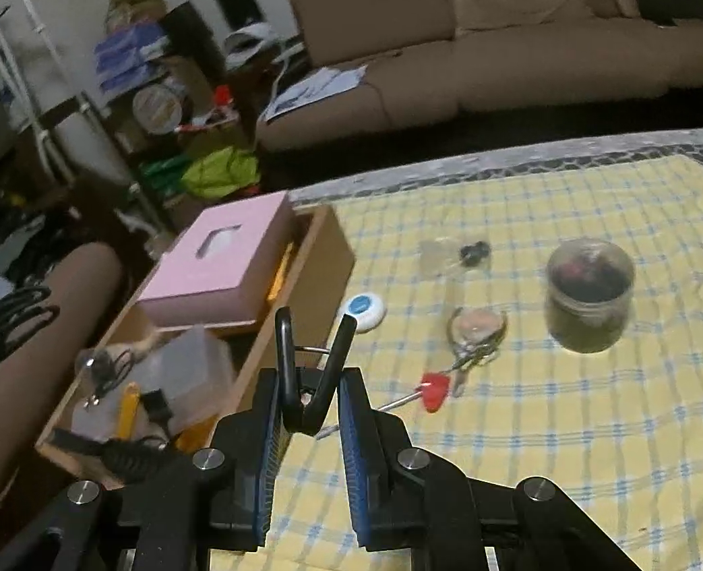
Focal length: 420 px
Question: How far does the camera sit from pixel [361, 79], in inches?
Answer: Roughly 44.9 inches.

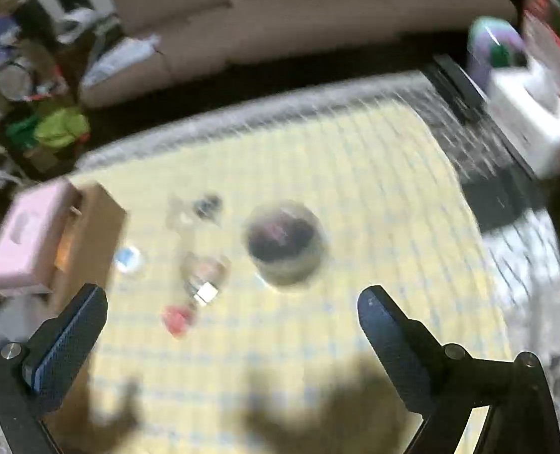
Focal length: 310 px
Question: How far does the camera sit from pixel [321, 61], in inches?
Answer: Roughly 37.1 inches.

